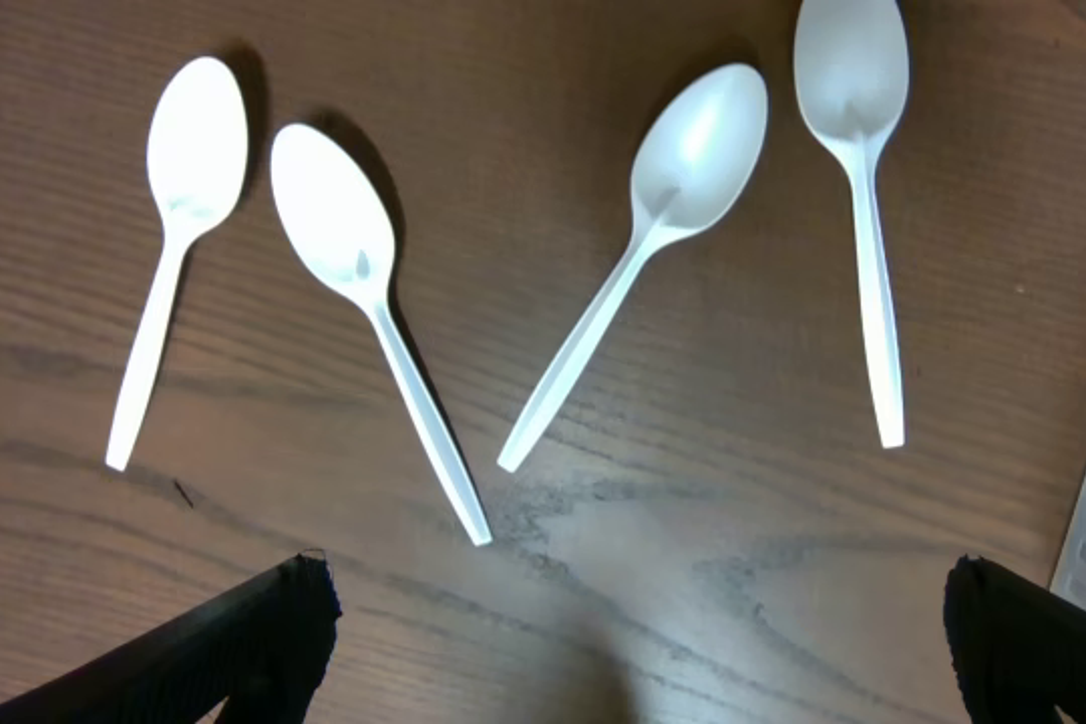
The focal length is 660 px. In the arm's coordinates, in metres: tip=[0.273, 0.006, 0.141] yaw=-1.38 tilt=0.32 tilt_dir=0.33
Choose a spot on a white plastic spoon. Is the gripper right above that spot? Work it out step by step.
White plastic spoon: pixel (700, 147)
Where the gripper would land: (646, 396)
Error right in the picture ≈ 0.017 m
Error up in the picture ≈ 0.088 m
Picture right, in the arm's axes = (cos(yaw), sin(yaw)) = (cos(-1.38), sin(-1.38)) = (0.190, -0.982)
Picture up, in the arm's axes = (-sin(yaw), cos(yaw)) = (0.982, 0.190)
Move = error right × picture right + error up × picture up = 0.017 × (0.190, -0.982) + 0.088 × (0.982, 0.190) = (0.090, 0.000) m
Goal = tip + move = (0.273, 0.006) + (0.090, 0.000) = (0.363, 0.006) m
Distance to move = √(0.090² + 0.000²) = 0.090 m
Lined up (within 0.02 m)? 0.090 ≥ 0.02, so no
